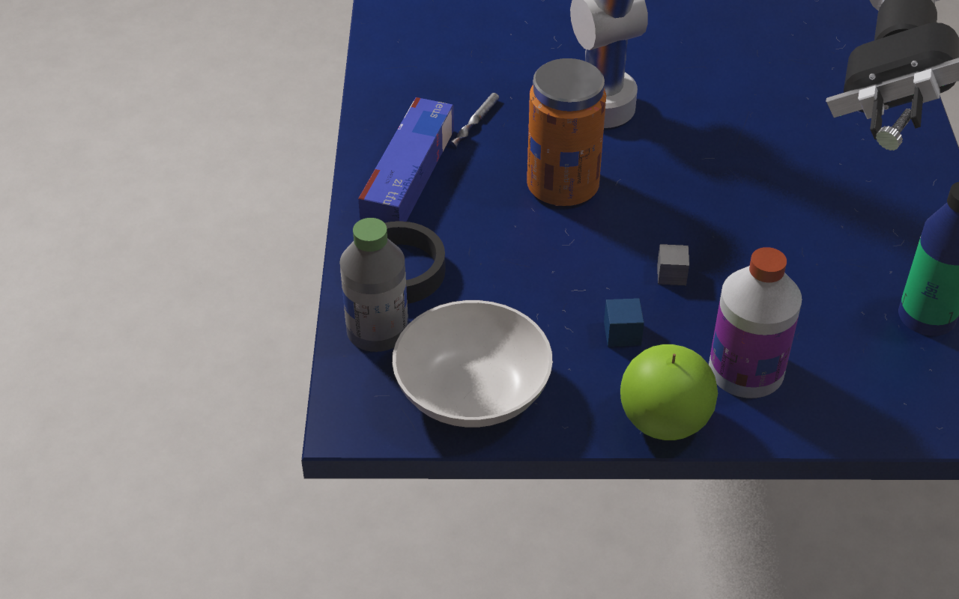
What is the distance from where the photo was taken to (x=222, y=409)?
2.447 m

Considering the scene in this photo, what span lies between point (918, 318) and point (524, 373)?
376 mm

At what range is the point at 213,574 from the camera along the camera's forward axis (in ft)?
7.262

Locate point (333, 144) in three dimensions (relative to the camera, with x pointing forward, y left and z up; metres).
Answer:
(2.947, 0.306, 0.325)

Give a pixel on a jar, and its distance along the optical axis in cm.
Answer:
(566, 132), 138.2 cm

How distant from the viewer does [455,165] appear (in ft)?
4.940

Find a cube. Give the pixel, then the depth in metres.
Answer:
(623,322), 1.302 metres

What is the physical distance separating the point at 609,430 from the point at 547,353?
0.289ft

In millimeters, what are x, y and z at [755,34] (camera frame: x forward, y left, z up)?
(1670, -327, 314)

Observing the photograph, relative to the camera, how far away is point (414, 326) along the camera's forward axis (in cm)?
128.8

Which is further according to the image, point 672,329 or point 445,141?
point 445,141

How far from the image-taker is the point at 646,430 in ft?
3.996

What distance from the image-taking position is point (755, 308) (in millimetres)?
1208

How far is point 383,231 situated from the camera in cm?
124.5

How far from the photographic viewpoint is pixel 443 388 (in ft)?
4.206

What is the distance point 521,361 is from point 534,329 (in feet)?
0.109

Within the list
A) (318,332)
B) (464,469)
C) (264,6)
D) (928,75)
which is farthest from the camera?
(264,6)

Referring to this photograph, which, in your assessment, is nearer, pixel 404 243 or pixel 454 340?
pixel 454 340

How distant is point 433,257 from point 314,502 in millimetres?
1007
